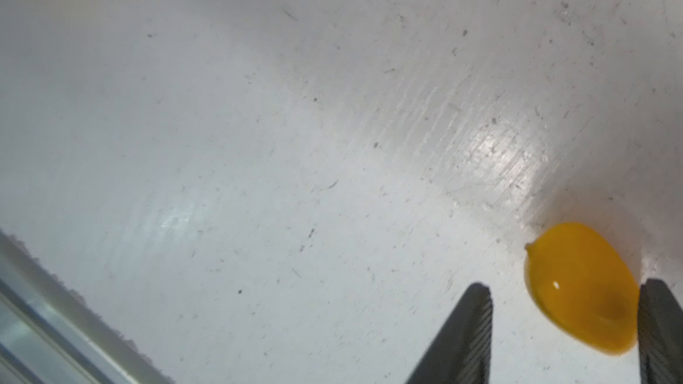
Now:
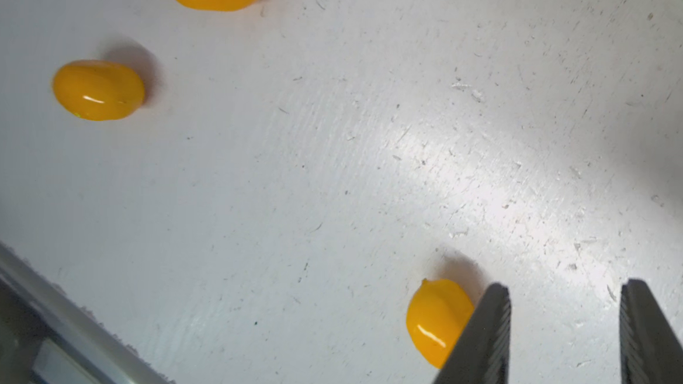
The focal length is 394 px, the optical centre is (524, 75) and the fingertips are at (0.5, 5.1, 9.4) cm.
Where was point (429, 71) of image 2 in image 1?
out of view
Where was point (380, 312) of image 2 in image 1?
[410, 305]
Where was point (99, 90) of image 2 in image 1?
out of view
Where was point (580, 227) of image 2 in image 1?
out of view
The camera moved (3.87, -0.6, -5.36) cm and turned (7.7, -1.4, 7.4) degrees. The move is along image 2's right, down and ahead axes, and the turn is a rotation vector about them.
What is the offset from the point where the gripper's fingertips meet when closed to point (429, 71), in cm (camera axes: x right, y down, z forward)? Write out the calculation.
Same point in image 1: out of view, so can't triangulate
Depth by eye: about 16.2 cm
Right of the camera = (x - centre x) * depth / focal length = (429 - 524) * 16.2 / 394 = -3.9 cm
Down from the camera = (y - centre y) * depth / focal length = (71 - 75) * 16.2 / 394 = -0.2 cm
Offset = (right, down, depth) - fingertips = (-3.9, -0.2, 16.2) - (0.5, 5.1, 9.4) = (-4.4, -5.3, 6.8) cm
If I closed now, would that point be between the fingertips? no
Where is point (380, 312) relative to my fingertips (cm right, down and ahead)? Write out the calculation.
Same point in image 1: (410, 305)
Lens distortion: small
Without the rotation = (410, 305) rotated by (-7.7, 1.4, -7.4) degrees = (447, 395)
Parallax in y = 395 - 312 = 83 px
Pixels from centre = 395 - 75 = 320 px
Depth = (focal length * move down - pixels from centre * move ahead) / parallax = (394 * (-0.6) - 320 * (-5.36)) / 83 = (-236.4 - (-1715.2)) / 83 = 1478.8 / 83 = 17.8 cm
Right of the camera: about -6.5 cm
Down from the camera: about 10.0 cm
Offset = (right, down, depth) - fingertips = (-6.5, 10.0, 17.8) - (0.5, 5.1, 9.4) = (-7.0, 4.9, 8.4) cm
If I closed now, would that point be between the fingertips? no
